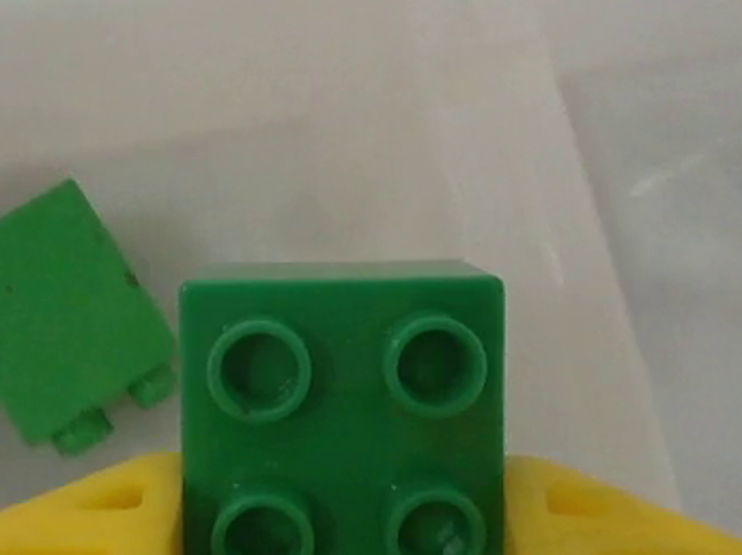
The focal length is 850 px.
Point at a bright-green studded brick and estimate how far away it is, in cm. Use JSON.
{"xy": [343, 386], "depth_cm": 8.0}
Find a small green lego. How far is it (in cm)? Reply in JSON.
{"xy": [61, 325], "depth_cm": 15.0}
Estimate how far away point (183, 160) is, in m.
0.193
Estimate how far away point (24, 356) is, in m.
0.147
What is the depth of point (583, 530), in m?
0.074
